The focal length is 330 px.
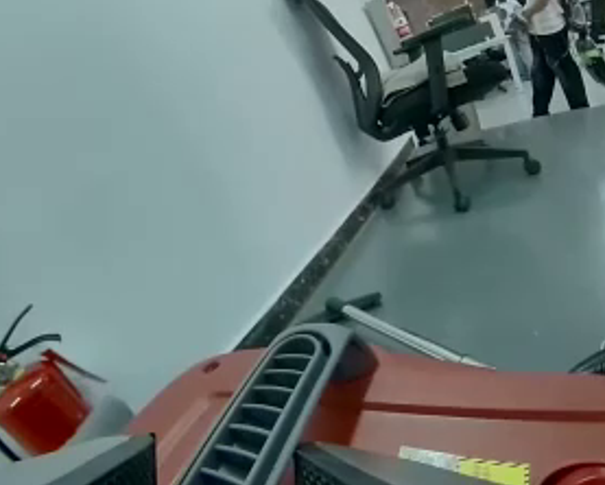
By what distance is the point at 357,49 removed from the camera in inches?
46.51

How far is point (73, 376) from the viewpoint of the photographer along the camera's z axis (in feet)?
1.393

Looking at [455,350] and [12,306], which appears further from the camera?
[455,350]

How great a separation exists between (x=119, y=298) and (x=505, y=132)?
7.157ft

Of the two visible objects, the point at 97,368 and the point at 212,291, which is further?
the point at 212,291

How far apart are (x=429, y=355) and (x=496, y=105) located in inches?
119.58

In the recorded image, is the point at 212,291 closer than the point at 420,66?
Yes

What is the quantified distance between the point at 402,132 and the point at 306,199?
53.8 centimetres

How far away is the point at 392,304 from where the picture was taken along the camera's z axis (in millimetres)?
916

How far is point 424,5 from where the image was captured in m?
4.721

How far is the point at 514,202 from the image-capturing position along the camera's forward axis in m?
1.162

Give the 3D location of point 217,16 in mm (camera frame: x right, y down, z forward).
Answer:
(-234, -724, 929)

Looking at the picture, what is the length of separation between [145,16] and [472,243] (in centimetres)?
113.8

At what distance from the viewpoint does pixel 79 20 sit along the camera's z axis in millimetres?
564

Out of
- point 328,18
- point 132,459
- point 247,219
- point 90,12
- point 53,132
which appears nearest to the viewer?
point 132,459

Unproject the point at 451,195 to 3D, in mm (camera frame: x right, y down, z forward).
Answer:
(639, -204, 1424)

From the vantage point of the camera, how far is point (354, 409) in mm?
143

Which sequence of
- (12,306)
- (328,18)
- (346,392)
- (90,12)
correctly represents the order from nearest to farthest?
(346,392) → (12,306) → (90,12) → (328,18)

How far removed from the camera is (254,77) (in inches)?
40.35

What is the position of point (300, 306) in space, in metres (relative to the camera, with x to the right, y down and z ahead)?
(-0.003, 0.202, 1.034)

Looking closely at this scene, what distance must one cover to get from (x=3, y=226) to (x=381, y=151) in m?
1.727

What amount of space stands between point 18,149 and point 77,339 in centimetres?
37.7

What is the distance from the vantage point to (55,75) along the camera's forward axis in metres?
0.516
